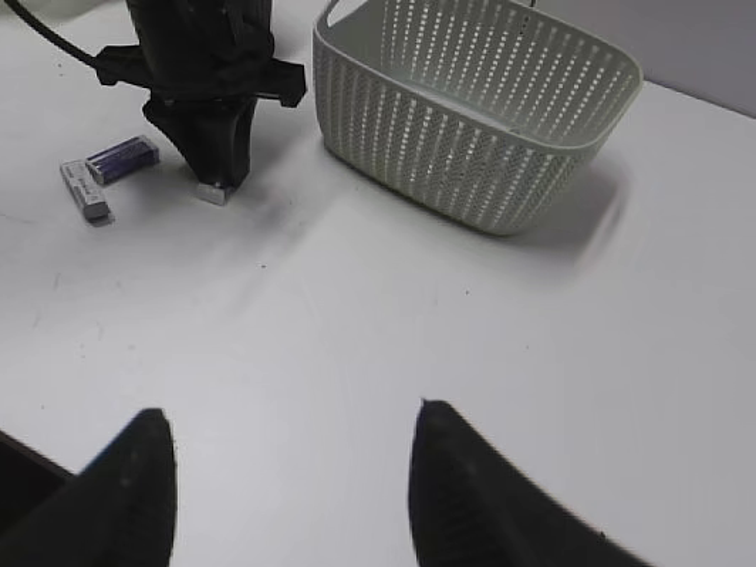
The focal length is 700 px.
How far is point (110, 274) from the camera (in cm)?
43.5
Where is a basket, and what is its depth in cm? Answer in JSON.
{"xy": [476, 70], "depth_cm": 55.4}
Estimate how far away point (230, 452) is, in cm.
36.6
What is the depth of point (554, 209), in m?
0.507
